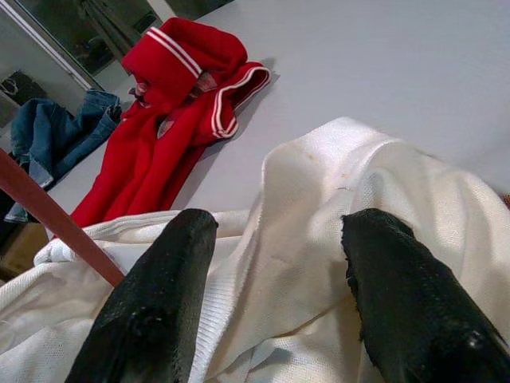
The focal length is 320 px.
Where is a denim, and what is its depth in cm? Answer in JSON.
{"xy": [50, 140], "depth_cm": 61.4}
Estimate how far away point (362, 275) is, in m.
0.086
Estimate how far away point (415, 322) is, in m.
0.063
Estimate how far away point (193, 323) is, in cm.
7.6
